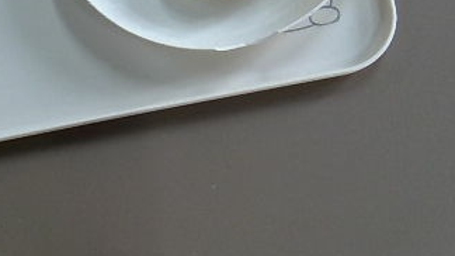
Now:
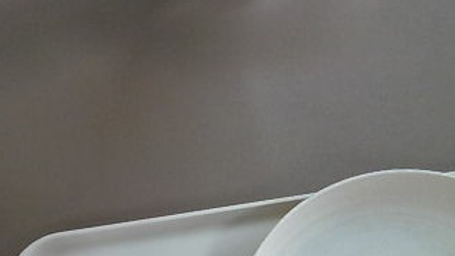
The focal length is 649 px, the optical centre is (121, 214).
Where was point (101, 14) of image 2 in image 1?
out of view
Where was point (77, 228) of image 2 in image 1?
out of view
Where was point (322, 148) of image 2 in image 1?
out of view
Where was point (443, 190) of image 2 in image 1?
out of view
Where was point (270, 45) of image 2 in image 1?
out of view
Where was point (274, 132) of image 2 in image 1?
out of view
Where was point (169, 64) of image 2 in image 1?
out of view
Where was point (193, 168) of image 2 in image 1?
out of view
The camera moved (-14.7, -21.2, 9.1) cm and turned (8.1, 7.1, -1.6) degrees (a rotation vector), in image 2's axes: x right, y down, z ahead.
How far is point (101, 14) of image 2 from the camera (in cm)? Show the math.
In image 1: out of view, so can't triangulate
Depth by eye ≈ 41.3 cm
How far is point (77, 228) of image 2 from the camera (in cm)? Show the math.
In image 1: out of view, so can't triangulate
Depth by eye ≈ 38.2 cm
